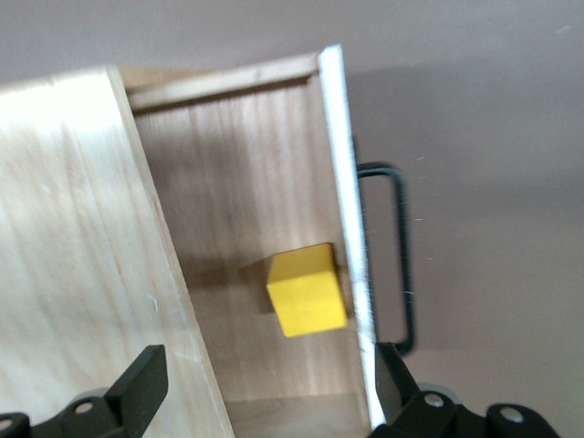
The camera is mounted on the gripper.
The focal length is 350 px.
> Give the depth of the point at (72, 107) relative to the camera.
about 0.186 metres
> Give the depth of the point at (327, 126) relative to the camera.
about 0.193 metres
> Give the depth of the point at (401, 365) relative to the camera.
about 0.127 metres
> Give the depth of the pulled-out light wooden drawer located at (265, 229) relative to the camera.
about 0.285 metres
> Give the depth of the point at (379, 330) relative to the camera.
about 0.464 metres
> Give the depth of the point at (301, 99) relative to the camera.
about 0.249 metres
